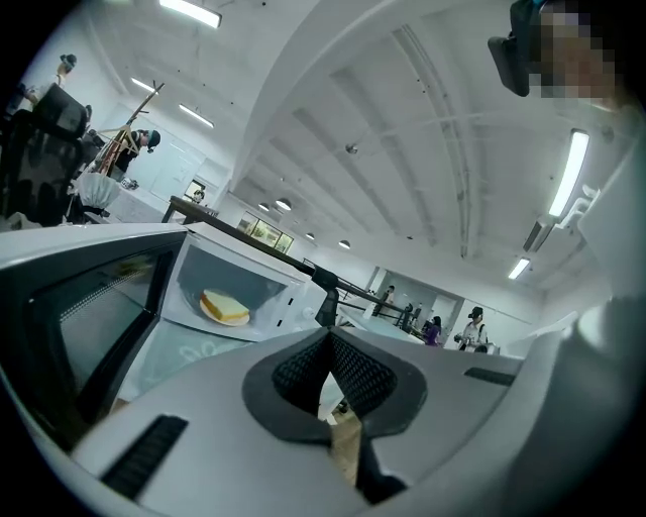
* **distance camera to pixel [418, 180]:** 278 cm
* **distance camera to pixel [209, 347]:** 30 cm
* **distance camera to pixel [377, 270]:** 562 cm
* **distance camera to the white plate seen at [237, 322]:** 38 cm
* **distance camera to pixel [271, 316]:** 44 cm
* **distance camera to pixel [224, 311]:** 36 cm
